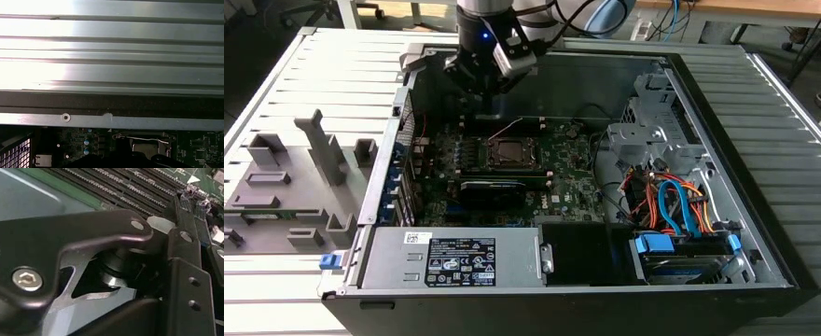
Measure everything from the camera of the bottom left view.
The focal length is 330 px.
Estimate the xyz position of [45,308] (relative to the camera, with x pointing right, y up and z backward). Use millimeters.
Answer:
(-14, -12, -74)

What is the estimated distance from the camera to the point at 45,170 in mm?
217

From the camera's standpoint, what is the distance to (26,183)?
219mm

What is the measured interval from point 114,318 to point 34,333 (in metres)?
0.018

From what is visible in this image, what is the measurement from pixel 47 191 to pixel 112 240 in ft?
0.425

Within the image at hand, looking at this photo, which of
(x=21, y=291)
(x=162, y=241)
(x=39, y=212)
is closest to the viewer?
(x=21, y=291)

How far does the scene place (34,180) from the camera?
8.75 inches

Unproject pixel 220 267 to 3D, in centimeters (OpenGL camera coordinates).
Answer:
(3.9, -0.6, -11.4)

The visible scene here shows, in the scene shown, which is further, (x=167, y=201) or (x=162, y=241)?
(x=167, y=201)

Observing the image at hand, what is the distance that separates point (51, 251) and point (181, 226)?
63 mm

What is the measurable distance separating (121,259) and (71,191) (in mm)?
124

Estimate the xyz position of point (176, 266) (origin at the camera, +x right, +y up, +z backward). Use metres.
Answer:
(0.020, -0.004, -0.099)

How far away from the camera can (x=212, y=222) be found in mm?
212

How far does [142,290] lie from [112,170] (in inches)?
4.58

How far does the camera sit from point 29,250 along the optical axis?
0.280 ft

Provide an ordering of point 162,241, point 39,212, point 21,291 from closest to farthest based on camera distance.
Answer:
point 21,291, point 162,241, point 39,212

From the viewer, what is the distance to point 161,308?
0.287 ft

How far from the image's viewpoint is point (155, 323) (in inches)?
3.31

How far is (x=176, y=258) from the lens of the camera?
0.342 ft

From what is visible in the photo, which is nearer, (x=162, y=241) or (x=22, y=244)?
(x=22, y=244)

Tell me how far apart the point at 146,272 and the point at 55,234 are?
38 mm

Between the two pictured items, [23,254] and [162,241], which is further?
[162,241]

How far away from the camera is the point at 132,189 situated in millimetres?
218
